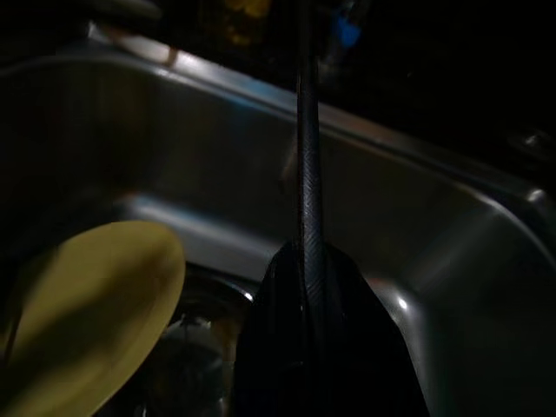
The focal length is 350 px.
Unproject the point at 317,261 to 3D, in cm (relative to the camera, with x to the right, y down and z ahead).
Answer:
(1.0, 1.4, 8.6)

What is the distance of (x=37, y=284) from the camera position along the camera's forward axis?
1.041 feet

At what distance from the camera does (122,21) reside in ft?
1.108

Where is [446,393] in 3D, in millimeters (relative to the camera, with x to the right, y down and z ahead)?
(162, 183, 338)

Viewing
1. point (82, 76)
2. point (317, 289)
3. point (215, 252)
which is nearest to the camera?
point (317, 289)

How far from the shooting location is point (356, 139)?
0.346 m

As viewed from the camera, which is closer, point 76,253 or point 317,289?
point 317,289

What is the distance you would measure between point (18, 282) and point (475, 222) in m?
0.436

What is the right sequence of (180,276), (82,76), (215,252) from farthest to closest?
(215,252) → (82,76) → (180,276)

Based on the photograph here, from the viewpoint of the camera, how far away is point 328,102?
35.1cm

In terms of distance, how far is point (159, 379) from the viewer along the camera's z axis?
0.311 meters

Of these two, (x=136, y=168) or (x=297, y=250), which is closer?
(x=297, y=250)

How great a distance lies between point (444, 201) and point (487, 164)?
0.057m

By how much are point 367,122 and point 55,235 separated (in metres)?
0.337

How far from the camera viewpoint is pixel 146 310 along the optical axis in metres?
0.256

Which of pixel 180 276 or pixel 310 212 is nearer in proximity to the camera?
pixel 310 212

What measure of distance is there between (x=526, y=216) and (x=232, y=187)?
0.969ft

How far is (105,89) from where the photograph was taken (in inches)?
13.53

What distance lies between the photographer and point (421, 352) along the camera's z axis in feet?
1.240

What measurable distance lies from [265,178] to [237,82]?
0.103 meters

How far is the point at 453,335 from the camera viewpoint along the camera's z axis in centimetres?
35.8

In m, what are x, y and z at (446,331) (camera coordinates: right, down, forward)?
(0.176, 0.133, 0.367)

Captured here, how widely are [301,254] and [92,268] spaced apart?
286 mm
